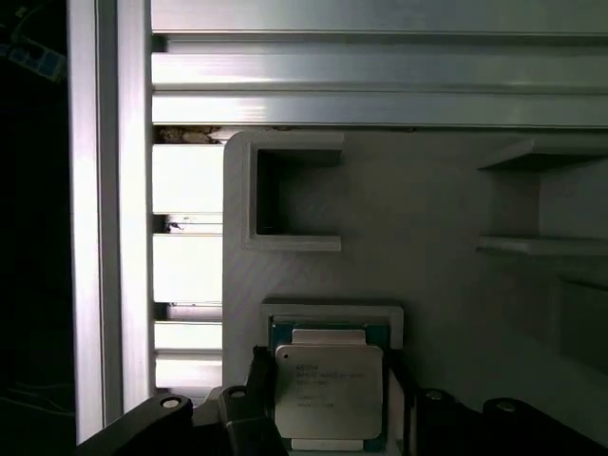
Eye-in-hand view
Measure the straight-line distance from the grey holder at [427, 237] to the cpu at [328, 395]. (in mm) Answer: 77 millimeters.
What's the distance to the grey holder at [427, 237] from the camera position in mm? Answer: 160 millimeters.
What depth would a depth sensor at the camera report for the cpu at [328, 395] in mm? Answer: 148 millimeters.
